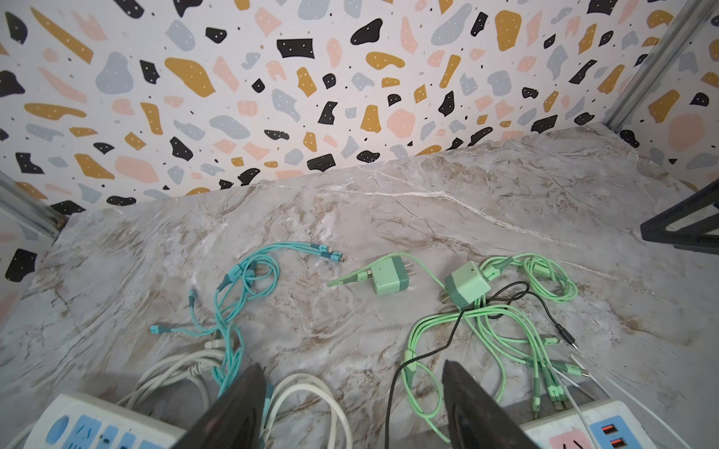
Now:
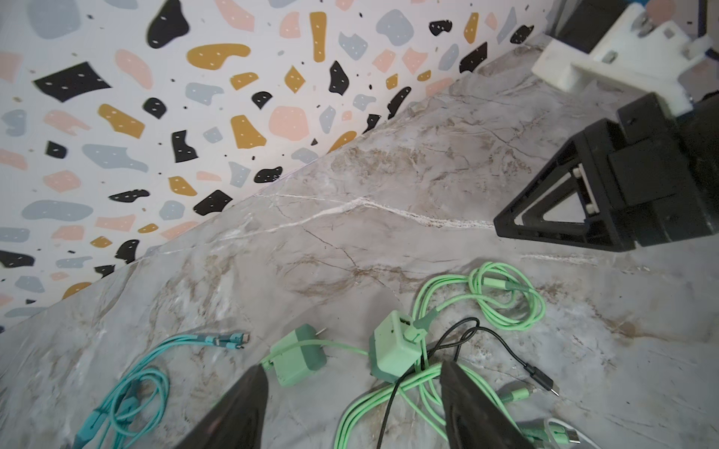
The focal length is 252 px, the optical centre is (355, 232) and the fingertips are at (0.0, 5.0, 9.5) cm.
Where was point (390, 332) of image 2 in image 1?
[470, 270]
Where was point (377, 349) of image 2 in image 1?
[455, 282]
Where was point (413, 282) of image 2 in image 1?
[478, 256]
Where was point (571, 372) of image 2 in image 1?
[588, 339]
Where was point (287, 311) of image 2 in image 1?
[377, 249]
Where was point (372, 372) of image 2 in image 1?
[441, 301]
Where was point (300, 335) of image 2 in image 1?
[395, 260]
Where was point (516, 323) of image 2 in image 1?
[555, 296]
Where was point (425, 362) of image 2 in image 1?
[483, 304]
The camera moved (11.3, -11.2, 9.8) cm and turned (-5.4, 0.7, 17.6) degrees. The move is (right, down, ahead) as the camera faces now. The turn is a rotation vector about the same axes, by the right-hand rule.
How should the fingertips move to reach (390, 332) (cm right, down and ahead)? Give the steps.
Match in image 1: (470, 270)
Lens distortion: small
Corrected for the turn = (470, 270) rotated by (5.4, -0.7, -17.6) degrees = (468, 211)
Shift in y = 211 − 332 = -121 px
Pixels from centre = 211 − 232 = -21 px
Depth = (focal length × move down − pixels from centre × move ahead) / shift = (252 × (-11.2) − (-21) × 9.8) / (-121) = (-2822.4 − (-205.8)) / (-121) = -2616.6 / (-121) = 21.6 cm
Right of the camera ≈ 3.0 cm
Down from the camera ≈ 8.0 cm
From the fingertips = (right, down, depth) − fingertips = (3.0, 8.0, 21.6) − (0.0, 5.0, 9.5) = (3.0, 3.0, 12.1) cm
Is that point where the fingertips would close? no
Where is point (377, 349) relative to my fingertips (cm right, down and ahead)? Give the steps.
Match in image 1: (455, 282)
Lens distortion: small
Corrected for the turn = (455, 282) rotated by (5.4, -0.7, -17.6) degrees = (457, 226)
Shift in y = 226 − 349 = -123 px
Pixels from centre = 226 − 232 = -6 px
Depth = (focal length × move down − pixels from centre × move ahead) / shift = (252 × (-11.2) − (-6) × 9.8) / (-123) = (-2822.4 − (-58.8)) / (-123) = -2763.6 / (-123) = 22.5 cm
Right of the camera ≈ 2.0 cm
Down from the camera ≈ 9.7 cm
From the fingertips = (right, down, depth) − fingertips = (2.0, 9.7, 22.5) − (0.0, 5.0, 9.5) = (2.0, 4.7, 13.0) cm
Is that point where the fingertips would close? no
